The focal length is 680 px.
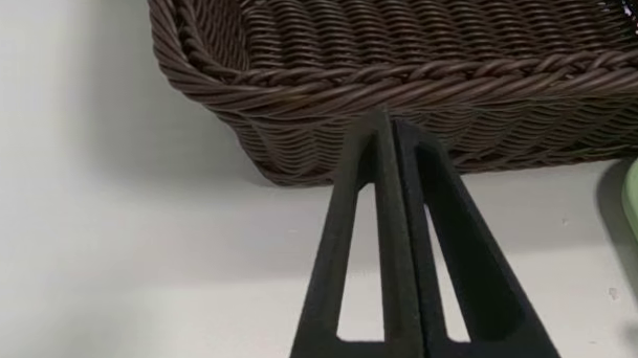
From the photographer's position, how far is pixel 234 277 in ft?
0.975

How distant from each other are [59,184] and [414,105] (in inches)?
7.24

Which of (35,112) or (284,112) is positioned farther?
(35,112)

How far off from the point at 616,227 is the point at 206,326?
19.4 cm

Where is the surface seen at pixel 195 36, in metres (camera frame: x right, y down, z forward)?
(-0.045, -0.052, 0.245)

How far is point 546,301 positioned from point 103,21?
0.292 meters

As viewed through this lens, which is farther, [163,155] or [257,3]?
[257,3]

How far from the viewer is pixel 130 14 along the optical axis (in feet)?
1.334

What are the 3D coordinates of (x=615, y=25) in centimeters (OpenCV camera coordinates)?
(17.5, -9.0, 39.0)

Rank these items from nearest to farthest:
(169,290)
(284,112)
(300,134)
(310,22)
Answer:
(284,112) < (300,134) < (169,290) < (310,22)

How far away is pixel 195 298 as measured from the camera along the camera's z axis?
11.43 inches

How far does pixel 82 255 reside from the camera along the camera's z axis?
30.2 centimetres

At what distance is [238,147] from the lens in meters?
0.343

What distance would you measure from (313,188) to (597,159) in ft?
0.475

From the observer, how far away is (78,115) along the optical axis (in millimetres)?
354

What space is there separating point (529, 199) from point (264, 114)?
0.514ft

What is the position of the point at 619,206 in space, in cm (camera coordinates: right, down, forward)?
(14.6, 1.3, 32.5)

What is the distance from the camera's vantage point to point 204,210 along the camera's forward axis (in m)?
0.319

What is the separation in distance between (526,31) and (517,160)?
96 millimetres

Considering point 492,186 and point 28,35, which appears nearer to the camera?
point 492,186

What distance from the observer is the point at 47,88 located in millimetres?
366

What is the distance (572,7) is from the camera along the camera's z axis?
39.9cm

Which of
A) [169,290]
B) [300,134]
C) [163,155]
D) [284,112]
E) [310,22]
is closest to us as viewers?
[284,112]
